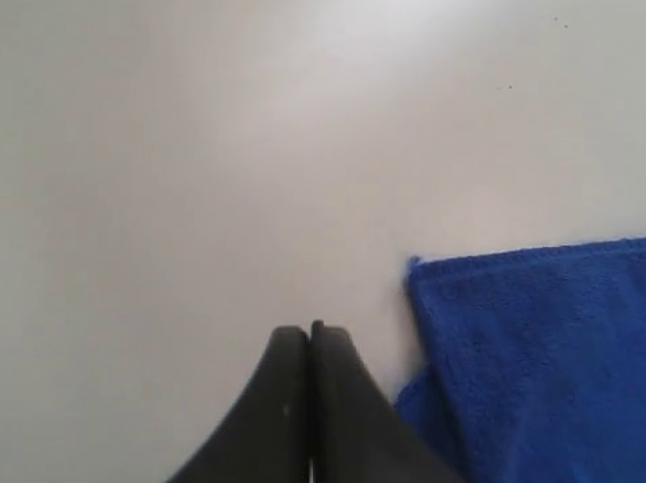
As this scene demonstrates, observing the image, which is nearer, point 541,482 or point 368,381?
point 368,381

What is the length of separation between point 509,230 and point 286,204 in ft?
0.308

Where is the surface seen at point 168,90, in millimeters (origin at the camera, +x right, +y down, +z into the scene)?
(-54, -53, 227)

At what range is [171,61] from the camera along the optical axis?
23.1cm

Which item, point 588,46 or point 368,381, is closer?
point 368,381

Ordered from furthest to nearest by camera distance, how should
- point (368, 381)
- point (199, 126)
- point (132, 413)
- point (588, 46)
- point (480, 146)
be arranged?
1. point (588, 46)
2. point (480, 146)
3. point (199, 126)
4. point (132, 413)
5. point (368, 381)

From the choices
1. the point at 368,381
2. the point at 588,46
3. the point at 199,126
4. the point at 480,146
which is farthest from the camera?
the point at 588,46

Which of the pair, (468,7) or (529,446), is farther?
(468,7)

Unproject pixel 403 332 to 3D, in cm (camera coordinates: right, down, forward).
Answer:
(2.8, 3.2, 23.5)

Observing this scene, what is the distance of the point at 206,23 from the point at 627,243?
0.195 m

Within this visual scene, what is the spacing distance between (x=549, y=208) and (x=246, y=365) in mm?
147

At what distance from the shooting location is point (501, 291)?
0.246 metres

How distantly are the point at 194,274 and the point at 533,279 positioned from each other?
0.129m

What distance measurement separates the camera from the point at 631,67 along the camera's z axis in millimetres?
341

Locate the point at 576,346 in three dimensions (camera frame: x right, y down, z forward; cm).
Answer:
(9.4, 3.9, 25.4)

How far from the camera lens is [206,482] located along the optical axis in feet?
0.235

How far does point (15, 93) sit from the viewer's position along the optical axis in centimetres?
20.4

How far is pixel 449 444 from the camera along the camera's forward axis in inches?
8.74

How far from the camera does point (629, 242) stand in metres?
0.287

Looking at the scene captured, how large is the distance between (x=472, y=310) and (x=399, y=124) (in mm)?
77

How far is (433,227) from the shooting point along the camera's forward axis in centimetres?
25.1

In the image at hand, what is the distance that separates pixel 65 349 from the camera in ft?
0.615

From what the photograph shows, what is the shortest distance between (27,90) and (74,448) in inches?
4.34
